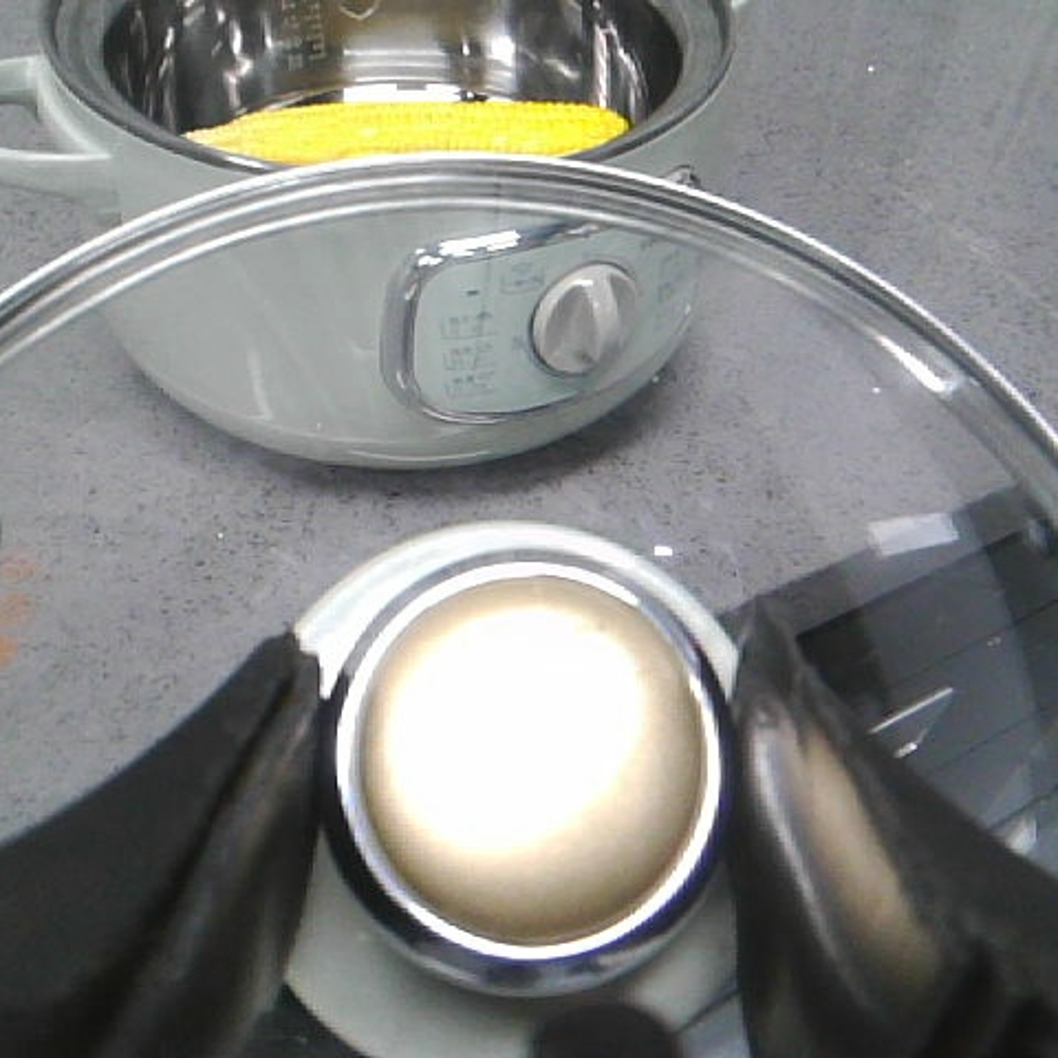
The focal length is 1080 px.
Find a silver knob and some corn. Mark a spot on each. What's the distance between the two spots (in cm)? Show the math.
Silver knob: pixel (583, 320), depth ~ 34.6 cm
Corn: pixel (309, 133), depth ~ 40.9 cm
Gap across the image ~ 12.9 cm
Depth gap = 40.9 - 34.6 = 6.3 cm
Straight-line distance = sqrt(gap across the image**2 + depth gap**2) = sqrt(12.9**2 + 6.3**2) = 14.4 cm
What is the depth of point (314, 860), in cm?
11.2
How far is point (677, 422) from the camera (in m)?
0.443
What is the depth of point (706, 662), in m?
0.116
